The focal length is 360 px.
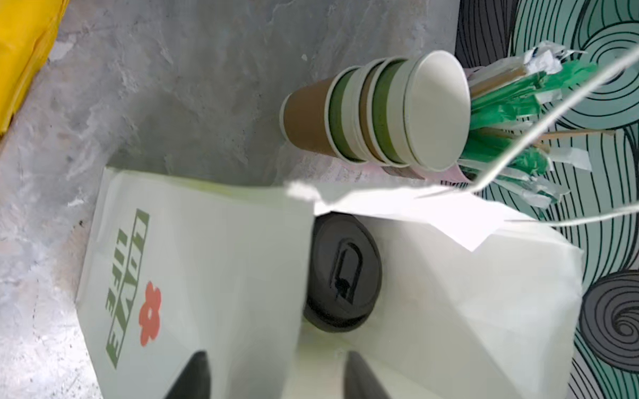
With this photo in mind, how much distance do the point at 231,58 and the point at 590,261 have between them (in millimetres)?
555

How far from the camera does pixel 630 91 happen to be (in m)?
0.525

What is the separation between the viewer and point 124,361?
0.547 ft

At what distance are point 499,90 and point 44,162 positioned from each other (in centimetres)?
35.9

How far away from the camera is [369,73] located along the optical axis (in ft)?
0.974

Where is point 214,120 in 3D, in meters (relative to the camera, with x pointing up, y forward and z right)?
(0.073, 0.337, -0.105)

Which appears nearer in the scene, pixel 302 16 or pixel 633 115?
pixel 302 16

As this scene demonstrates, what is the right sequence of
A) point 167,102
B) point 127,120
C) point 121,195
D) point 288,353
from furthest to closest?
point 167,102
point 127,120
point 121,195
point 288,353

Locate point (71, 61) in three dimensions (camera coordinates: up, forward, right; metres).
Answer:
(0.101, 0.249, -0.195)

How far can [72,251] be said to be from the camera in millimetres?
271

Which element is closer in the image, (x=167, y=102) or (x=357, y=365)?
(x=357, y=365)

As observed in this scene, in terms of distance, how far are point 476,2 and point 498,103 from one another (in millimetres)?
472

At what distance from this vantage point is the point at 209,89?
33.0 cm

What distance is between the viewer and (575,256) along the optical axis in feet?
0.722

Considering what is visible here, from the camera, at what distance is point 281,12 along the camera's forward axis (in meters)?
0.373

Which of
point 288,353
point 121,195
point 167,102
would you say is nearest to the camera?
point 288,353

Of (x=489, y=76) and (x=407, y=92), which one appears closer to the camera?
(x=407, y=92)

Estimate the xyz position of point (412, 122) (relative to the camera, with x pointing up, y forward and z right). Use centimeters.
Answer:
(5.3, 26.4, 6.5)

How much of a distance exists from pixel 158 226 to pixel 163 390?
0.062 meters

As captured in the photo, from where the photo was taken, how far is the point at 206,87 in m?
0.327

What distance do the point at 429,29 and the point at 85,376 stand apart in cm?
59.6

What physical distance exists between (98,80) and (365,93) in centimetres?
21.8

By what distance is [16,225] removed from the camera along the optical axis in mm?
243
